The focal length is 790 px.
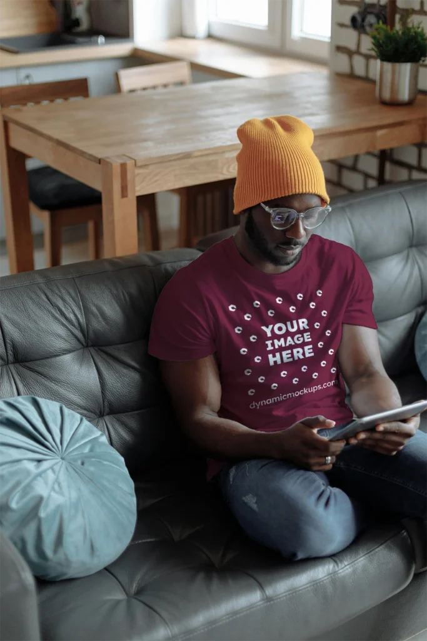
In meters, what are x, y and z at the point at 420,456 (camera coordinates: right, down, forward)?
(0.45, 0.29, 1.71)

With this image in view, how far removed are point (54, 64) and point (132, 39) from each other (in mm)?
540

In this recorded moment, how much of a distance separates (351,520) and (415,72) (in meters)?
1.80

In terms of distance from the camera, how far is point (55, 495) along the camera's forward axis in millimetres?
1440

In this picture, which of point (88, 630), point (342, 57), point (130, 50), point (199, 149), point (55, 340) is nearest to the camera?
point (88, 630)

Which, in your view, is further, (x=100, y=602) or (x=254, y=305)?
(x=254, y=305)

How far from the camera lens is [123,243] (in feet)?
7.82

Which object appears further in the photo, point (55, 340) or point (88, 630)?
point (55, 340)

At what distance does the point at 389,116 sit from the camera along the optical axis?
2.74 meters

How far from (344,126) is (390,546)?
151cm

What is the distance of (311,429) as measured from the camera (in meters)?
1.58

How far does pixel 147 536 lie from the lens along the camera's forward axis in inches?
64.8

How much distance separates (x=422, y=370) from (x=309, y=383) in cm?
56

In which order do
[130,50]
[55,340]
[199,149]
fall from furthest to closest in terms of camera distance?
[130,50], [199,149], [55,340]

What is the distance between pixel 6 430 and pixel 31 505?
0.18m

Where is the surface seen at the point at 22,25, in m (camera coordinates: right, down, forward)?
(-1.12, -1.73, 4.64)

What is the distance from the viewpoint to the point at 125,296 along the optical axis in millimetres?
1854

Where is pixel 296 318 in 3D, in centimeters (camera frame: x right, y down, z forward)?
(19, -1, 182)

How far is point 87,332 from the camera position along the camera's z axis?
5.94 feet

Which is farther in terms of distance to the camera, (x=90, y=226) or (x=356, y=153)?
(x=90, y=226)

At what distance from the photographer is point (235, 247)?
1.84 m

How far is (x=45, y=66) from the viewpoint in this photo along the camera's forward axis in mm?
4051

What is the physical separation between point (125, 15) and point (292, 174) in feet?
10.3
